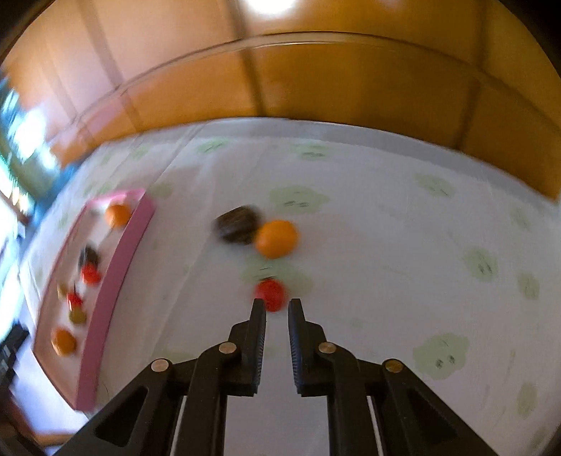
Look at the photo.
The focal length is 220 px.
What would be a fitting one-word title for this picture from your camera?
Sorting
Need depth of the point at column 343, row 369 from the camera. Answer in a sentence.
The camera sees the point at column 343, row 369 at a depth of 60 millimeters.
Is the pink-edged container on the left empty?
No, there are several small round items in it.
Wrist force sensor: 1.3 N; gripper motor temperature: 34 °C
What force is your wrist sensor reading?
1.3 N
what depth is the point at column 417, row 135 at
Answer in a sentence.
The estimated depth of the point at column 417, row 135 from the camera is 312 millimeters.
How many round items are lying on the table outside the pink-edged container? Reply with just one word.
Three
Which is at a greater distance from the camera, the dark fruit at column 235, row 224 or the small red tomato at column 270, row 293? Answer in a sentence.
Of the two, the dark fruit at column 235, row 224 and the small red tomato at column 270, row 293, the farther is the dark fruit.
